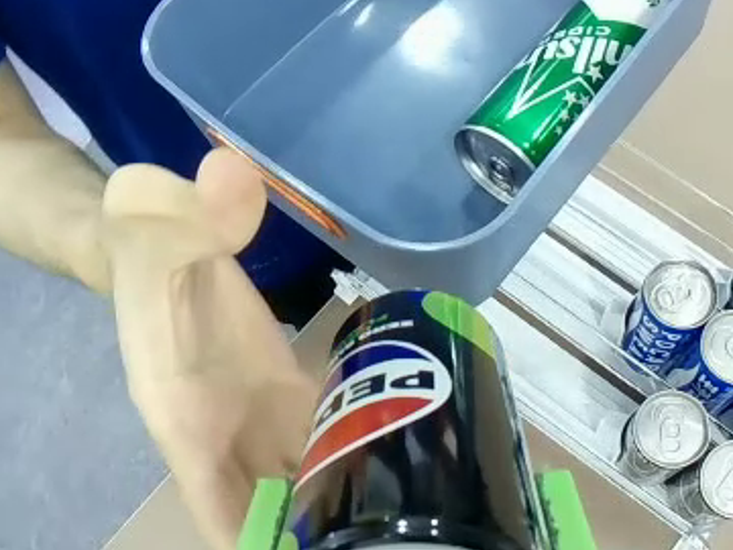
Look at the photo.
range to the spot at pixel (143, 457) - 157 centimetres
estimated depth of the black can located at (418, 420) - 13 centimetres
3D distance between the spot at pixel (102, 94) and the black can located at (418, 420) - 46 centimetres
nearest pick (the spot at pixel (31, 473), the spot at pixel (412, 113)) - the spot at pixel (412, 113)
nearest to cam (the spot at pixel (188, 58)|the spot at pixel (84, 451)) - the spot at pixel (188, 58)
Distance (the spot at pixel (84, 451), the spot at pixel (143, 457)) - 16 centimetres
